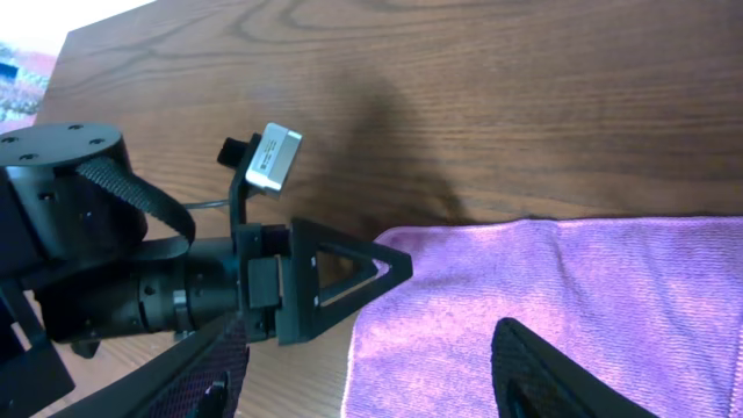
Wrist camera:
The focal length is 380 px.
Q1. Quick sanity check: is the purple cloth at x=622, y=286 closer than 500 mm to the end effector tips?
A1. Yes

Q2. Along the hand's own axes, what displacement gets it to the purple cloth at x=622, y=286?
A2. Right by 158 mm, down by 70 mm, forward by 120 mm

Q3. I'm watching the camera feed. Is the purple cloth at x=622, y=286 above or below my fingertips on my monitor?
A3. Above

